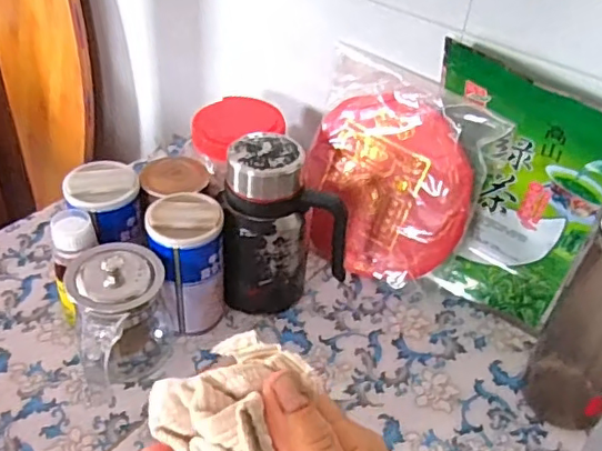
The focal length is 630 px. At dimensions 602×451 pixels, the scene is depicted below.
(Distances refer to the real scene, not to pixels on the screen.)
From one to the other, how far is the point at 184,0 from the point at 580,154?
1.571ft

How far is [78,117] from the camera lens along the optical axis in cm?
89.8

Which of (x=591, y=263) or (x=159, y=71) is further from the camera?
(x=159, y=71)

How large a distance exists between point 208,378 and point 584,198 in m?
0.42

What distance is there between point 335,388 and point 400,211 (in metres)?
0.18

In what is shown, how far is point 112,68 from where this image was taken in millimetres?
901

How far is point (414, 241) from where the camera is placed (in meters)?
0.62

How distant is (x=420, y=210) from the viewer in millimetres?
607

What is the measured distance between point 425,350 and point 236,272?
19.5 centimetres

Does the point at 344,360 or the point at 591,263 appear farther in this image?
the point at 344,360

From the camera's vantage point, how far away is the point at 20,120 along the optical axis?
1.00m

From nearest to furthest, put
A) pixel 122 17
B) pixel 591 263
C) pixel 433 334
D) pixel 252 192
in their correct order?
pixel 591 263 < pixel 252 192 < pixel 433 334 < pixel 122 17

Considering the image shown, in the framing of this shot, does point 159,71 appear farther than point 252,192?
Yes

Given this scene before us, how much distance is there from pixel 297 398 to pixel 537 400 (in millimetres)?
403

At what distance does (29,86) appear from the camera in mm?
948

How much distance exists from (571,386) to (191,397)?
41.5 centimetres

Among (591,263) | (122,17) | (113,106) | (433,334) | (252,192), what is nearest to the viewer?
(591,263)

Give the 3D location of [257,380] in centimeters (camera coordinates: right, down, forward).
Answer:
(-1.6, 5.7, 23.1)

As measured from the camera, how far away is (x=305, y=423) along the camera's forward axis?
21.7cm

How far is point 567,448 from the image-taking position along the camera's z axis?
531 millimetres

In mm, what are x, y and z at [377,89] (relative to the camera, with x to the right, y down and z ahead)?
(73, -131, 606)

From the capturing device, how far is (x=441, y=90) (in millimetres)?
574

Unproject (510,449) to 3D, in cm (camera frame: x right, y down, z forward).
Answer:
(17.5, 18.8, 52.8)
